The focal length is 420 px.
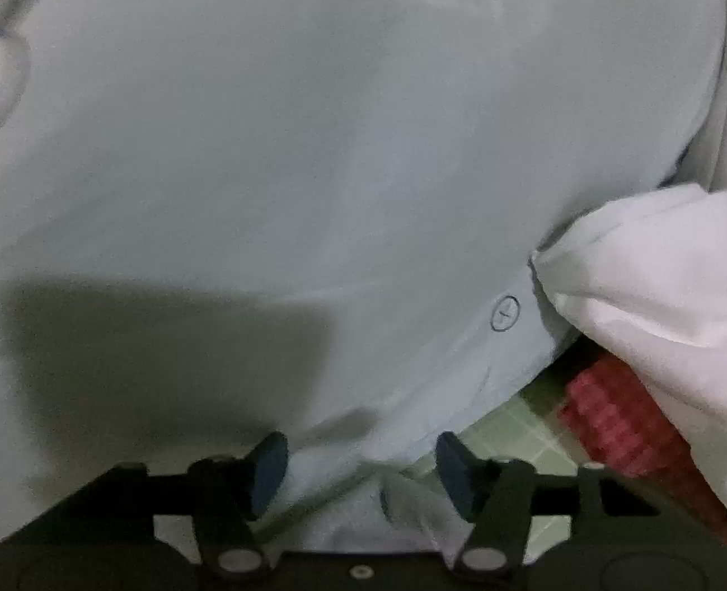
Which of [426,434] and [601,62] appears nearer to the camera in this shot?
[601,62]

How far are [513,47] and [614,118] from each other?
120mm

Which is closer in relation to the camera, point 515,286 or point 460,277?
point 460,277

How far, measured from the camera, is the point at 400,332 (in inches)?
8.04

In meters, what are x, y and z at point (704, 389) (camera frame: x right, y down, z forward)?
(0.204, 0.049, 0.181)

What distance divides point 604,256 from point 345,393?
185 mm

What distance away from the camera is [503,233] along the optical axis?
21.1cm

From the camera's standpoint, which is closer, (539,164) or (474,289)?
(539,164)

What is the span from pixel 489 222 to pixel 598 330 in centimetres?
12.7

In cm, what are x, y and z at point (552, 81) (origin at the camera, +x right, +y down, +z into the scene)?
(8.1, -9.6, 15.2)

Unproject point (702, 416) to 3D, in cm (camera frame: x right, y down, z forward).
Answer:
(21.1, 6.8, 18.6)

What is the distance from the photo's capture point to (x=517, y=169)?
0.179 m

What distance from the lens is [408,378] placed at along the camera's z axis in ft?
0.777

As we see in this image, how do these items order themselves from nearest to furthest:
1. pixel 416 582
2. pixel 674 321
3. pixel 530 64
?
pixel 416 582 < pixel 530 64 < pixel 674 321

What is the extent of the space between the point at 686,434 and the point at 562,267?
145mm

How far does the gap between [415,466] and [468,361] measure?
0.281ft

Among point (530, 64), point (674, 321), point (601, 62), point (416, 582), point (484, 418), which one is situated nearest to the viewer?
point (416, 582)

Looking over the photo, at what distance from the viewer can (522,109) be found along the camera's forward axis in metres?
0.153

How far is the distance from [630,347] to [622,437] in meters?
0.063

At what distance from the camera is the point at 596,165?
0.227m

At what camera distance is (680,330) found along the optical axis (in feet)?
0.684

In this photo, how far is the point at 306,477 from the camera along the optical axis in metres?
0.217

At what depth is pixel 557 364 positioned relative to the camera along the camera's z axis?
12.70 inches
